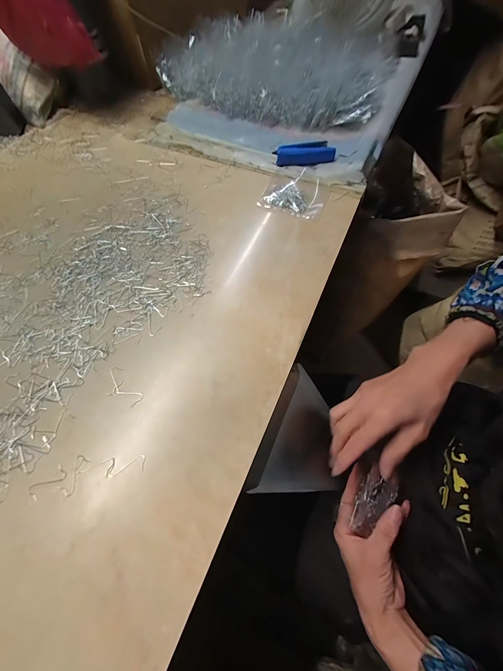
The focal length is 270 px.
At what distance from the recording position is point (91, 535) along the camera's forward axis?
0.250 meters

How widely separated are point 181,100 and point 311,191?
1.267 ft

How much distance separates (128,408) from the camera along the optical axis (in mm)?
298

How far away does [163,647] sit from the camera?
0.214 meters

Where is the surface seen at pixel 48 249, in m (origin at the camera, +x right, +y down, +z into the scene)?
(-0.297, -0.126, 0.399)

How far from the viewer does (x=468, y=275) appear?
99.6 cm

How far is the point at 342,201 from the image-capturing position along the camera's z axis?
0.437 m

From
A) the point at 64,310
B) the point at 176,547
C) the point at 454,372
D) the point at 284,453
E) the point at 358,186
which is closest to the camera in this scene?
the point at 176,547

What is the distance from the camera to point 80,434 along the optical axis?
28.9cm

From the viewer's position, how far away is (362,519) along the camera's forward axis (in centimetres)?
32.0

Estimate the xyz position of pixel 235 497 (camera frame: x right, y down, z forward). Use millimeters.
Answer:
(-15, 153, 259)

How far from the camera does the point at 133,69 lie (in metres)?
0.554

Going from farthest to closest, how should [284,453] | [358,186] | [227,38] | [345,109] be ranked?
1. [227,38]
2. [345,109]
3. [358,186]
4. [284,453]

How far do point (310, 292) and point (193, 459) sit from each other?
0.804 ft

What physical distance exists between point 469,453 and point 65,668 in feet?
1.414

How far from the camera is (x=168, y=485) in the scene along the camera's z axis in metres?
0.266

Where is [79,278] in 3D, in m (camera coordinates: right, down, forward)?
(-0.235, -0.078, 0.373)

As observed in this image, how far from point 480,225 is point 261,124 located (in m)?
0.884

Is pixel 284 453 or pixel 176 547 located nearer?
pixel 176 547

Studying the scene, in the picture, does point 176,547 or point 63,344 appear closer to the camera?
point 176,547

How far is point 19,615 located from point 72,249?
1.321 ft

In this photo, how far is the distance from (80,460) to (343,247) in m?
0.669
